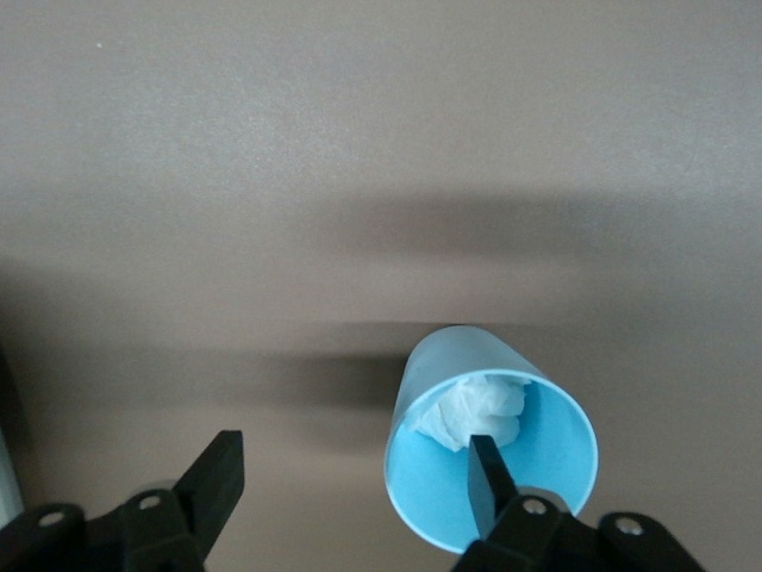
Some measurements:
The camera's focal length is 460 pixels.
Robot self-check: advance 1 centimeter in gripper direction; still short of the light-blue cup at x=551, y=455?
yes
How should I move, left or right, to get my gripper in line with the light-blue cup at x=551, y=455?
right
